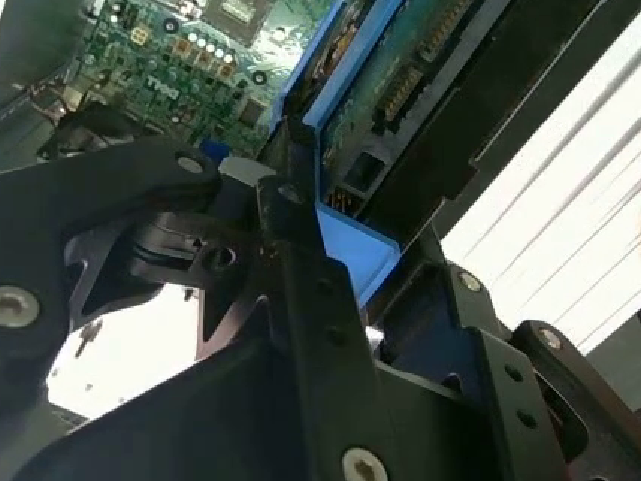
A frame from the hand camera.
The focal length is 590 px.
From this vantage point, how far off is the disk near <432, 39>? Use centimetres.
The camera is 11.7 cm from the disk near <432, 39>.

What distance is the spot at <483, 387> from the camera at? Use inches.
I'd estimate 3.7 in.

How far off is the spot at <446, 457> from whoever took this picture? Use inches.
The spot at <446, 457> sits about 3.3 in away.

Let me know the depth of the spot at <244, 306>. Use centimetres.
The depth is 10.3 cm.

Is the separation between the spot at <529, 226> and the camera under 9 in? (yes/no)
no

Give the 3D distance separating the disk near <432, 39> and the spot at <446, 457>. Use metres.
They're about 0.078 m apart.

